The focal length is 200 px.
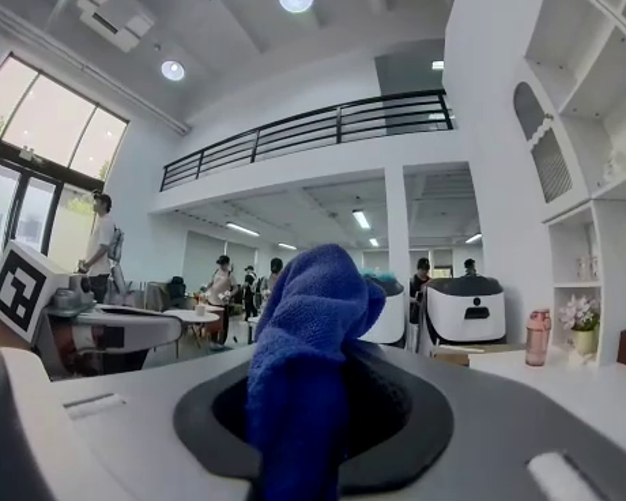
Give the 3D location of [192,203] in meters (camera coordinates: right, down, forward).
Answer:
(-2.320, -0.877, 3.554)

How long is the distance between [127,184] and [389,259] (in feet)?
17.63

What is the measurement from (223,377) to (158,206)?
5.35 meters

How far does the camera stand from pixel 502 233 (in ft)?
4.27

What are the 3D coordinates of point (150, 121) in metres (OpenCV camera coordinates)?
(-4.010, -3.078, 3.682)

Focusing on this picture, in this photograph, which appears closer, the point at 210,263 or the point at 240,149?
the point at 240,149

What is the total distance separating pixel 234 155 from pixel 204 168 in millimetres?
812

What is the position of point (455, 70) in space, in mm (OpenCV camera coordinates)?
(1574, -1951, 1494)

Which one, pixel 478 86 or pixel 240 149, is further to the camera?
pixel 240 149

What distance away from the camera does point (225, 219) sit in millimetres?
5122

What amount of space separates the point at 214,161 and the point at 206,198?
816 mm

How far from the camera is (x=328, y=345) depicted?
0.08 m

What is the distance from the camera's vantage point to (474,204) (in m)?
3.14

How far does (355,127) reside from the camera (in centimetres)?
259.7

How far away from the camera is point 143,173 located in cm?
381.8

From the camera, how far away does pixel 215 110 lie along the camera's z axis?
3815 mm

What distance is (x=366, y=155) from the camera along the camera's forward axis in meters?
2.28

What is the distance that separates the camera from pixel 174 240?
476.9 centimetres

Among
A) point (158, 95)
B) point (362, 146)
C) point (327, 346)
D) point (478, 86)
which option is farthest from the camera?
point (158, 95)

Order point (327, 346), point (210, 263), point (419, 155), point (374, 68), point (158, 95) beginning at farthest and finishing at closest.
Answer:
point (210, 263) > point (158, 95) > point (374, 68) > point (419, 155) > point (327, 346)

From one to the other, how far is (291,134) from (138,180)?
149.73 inches

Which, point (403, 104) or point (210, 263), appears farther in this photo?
point (210, 263)

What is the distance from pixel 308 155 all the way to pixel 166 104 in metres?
4.45
